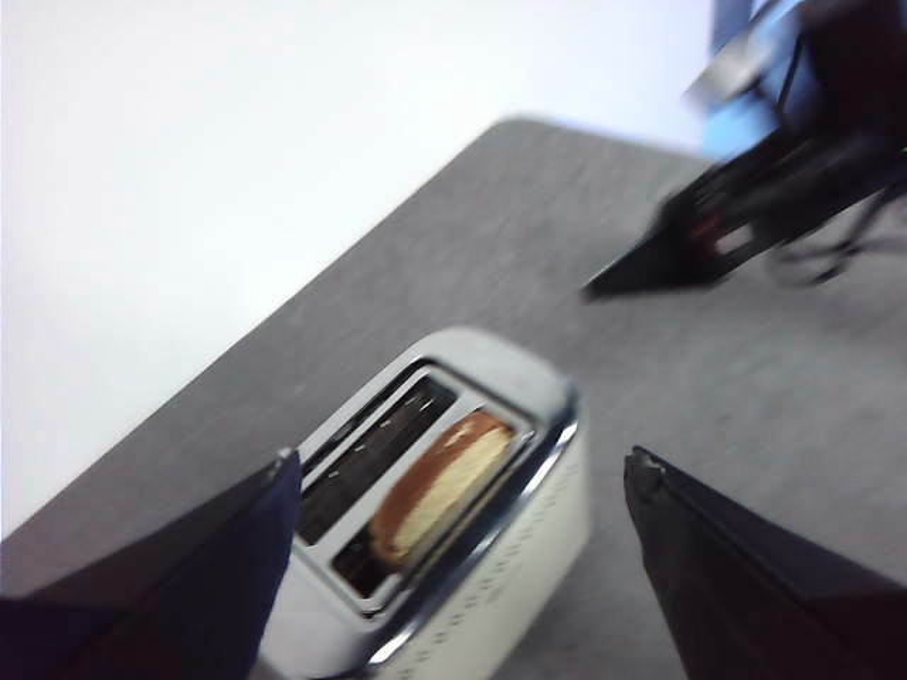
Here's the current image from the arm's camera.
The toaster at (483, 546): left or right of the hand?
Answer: right
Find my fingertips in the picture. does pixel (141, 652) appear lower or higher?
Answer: lower
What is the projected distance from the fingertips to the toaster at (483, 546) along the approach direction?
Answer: 7.8 inches
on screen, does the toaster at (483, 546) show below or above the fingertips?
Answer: below
